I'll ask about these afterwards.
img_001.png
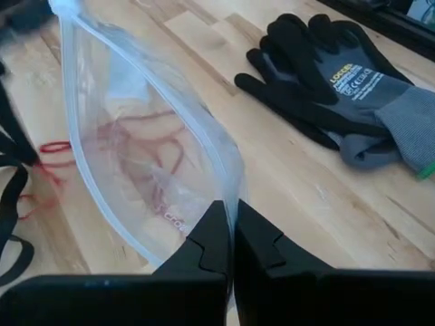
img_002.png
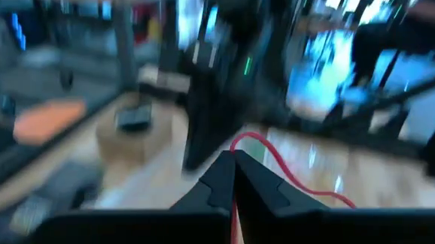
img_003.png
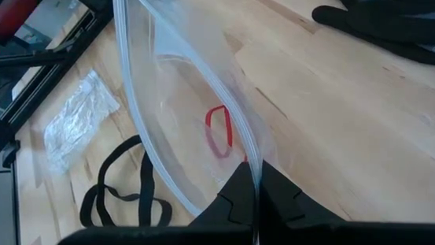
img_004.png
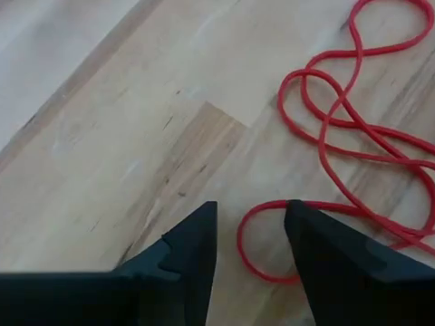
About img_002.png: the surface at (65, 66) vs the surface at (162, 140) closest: surface at (162, 140)
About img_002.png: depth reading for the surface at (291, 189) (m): 0.069
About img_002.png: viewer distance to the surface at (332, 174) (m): 0.477
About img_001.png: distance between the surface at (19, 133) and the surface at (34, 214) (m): 0.089
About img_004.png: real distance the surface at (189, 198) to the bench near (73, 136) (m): 0.053
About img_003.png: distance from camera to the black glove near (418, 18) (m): 0.207
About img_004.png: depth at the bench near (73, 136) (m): 0.116
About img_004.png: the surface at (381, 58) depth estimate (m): 0.103
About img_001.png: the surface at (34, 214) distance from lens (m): 0.266
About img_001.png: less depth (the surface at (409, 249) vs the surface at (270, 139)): surface at (409, 249)
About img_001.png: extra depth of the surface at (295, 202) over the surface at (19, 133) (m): 0.041
